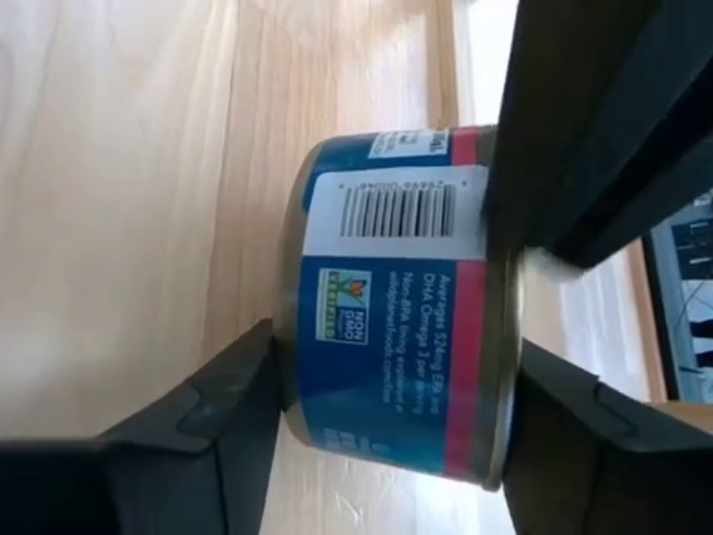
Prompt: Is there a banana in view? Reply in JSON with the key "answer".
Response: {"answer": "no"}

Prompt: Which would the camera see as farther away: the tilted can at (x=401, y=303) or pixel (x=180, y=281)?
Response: pixel (x=180, y=281)

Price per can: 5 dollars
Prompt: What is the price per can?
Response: 5 dollars

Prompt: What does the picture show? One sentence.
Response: Dark gripper fingers are around a tin can with a blue and pink label, above a pale wooden surface.

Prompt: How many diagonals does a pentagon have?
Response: A pentagon has five diagonals.

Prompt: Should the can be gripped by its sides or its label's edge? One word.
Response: Sides

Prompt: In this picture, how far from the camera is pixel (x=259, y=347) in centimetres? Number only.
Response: 8.9

